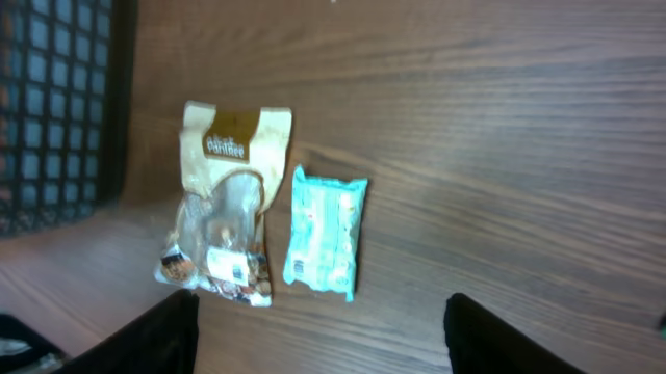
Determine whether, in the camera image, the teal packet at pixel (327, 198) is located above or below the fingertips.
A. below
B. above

B

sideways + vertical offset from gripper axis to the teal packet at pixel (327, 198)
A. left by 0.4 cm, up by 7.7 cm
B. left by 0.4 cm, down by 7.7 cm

B

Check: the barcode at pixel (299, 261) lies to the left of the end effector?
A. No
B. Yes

B

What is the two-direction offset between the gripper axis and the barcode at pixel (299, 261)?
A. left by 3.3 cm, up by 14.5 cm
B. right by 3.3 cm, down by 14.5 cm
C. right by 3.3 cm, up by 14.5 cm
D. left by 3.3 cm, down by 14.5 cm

D

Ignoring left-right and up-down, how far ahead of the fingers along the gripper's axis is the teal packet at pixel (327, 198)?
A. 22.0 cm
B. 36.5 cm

A

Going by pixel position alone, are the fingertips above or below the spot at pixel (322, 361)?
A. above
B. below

A

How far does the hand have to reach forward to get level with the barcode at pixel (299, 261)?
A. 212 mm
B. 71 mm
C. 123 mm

A

